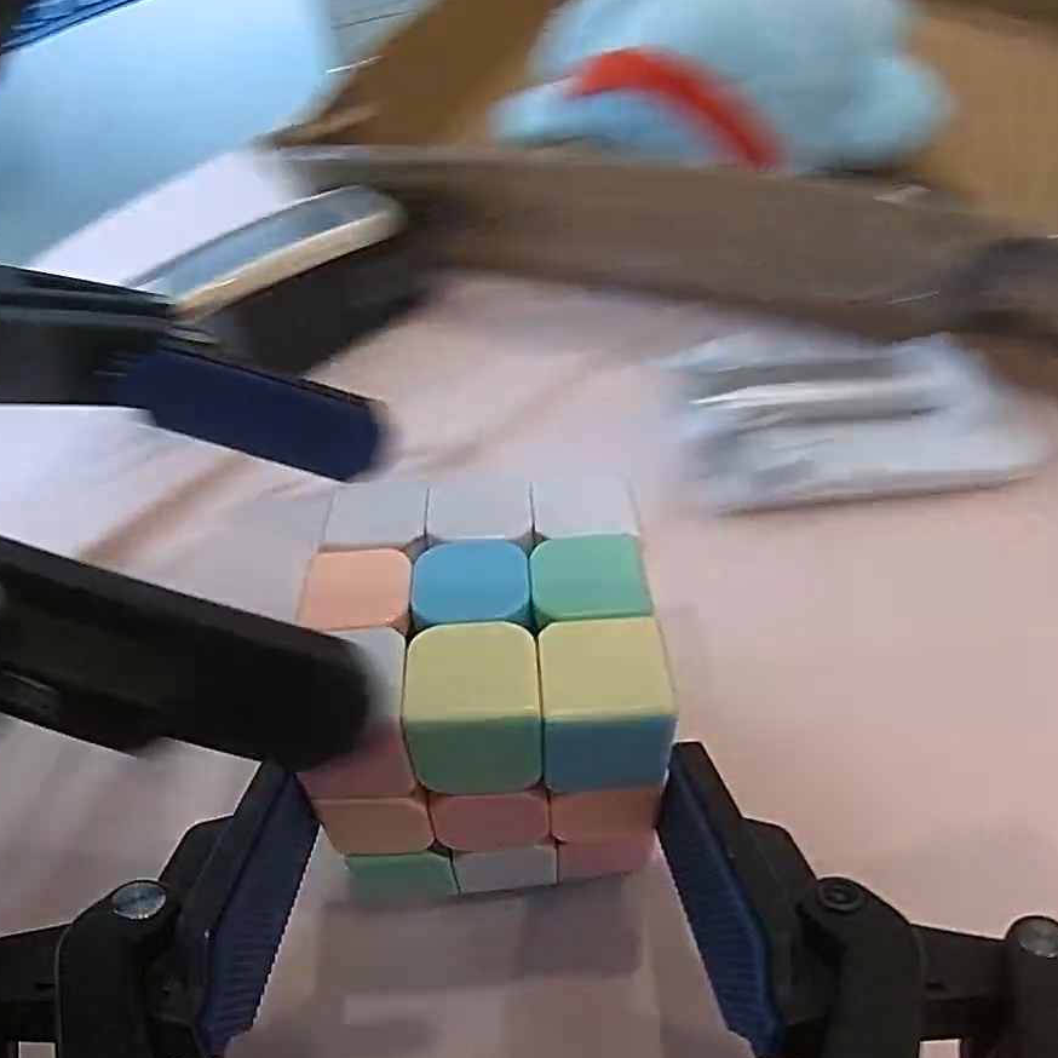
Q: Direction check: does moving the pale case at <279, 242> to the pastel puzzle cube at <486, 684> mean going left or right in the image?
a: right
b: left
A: a
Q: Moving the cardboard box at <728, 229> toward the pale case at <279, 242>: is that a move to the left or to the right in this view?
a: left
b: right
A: a
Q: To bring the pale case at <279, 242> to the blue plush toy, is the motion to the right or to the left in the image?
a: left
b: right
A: b
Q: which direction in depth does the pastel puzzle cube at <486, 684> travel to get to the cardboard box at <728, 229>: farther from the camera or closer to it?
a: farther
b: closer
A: a
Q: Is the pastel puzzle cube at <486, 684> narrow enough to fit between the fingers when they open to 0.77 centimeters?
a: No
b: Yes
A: a
